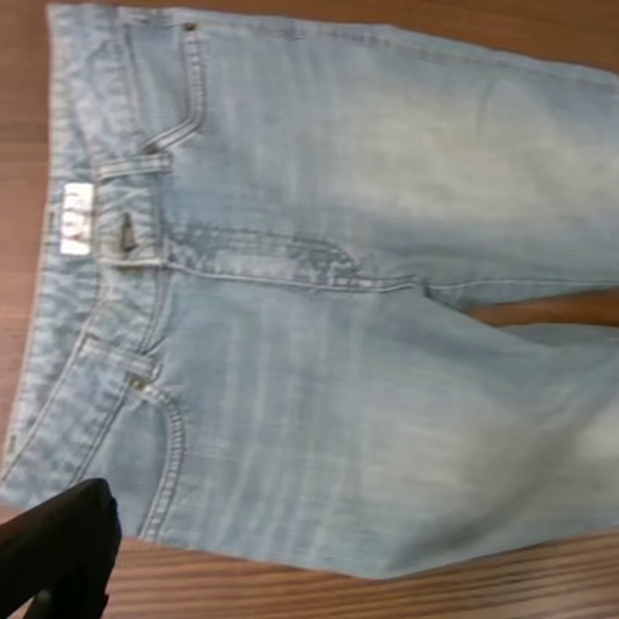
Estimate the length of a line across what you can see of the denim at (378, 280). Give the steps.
Physical size ~ 43.8 cm
Endpoints: (344, 572), (407, 32)
Size in pixels = sqrt((407 - 344)**2 + (572 - 32)**2) = 544 px
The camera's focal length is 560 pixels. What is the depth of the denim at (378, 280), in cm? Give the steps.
Distance = focal length * physical size / size in pixels = 560 * 43.8 / 544 = 45.1 cm
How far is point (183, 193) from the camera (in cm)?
40.8
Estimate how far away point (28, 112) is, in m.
0.39
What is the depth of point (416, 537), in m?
0.41
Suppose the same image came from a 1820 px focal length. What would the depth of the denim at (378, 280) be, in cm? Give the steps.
Distance = focal length * physical size / size in pixels = 1820 * 43.8 / 544 = 146.5 cm
